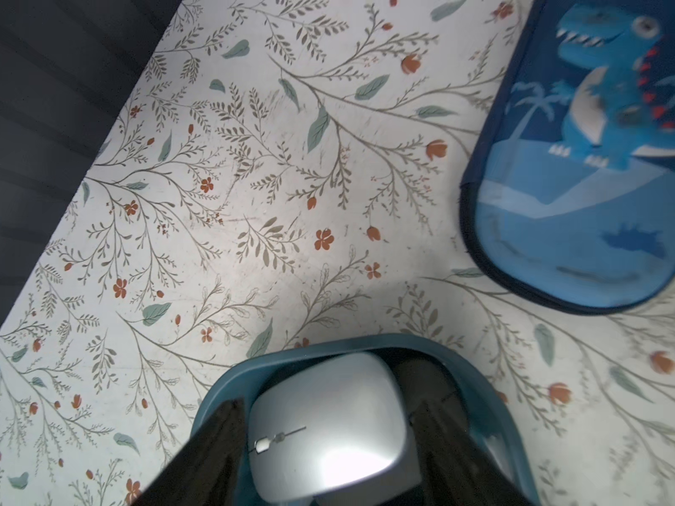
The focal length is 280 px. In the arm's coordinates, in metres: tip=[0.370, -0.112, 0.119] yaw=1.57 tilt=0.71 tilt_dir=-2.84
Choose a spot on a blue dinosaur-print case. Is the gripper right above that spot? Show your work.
Blue dinosaur-print case: pixel (594, 167)
Spot straight below the gripper: (354, 375)
Offset right in the picture ≈ 0.130 m
Offset up in the picture ≈ 0.102 m
Picture right, in the arm's axes = (cos(yaw), sin(yaw)) = (cos(1.57), sin(1.57)) = (0.001, 1.000)
Picture up, in the arm's axes = (-sin(yaw), cos(yaw)) = (-1.000, 0.001)
Move = offset right × picture right + offset up × picture up = 0.130 × (0.001, 1.000) + 0.102 × (-1.000, 0.001) = (-0.102, 0.130) m
Goal = tip + move = (0.370, -0.112) + (-0.102, 0.130) = (0.268, 0.018) m
Length of the move = √((-0.102)² + 0.130²) = 0.165 m
Lined up (within 0.02 m)? 0.165 ≥ 0.02, so no
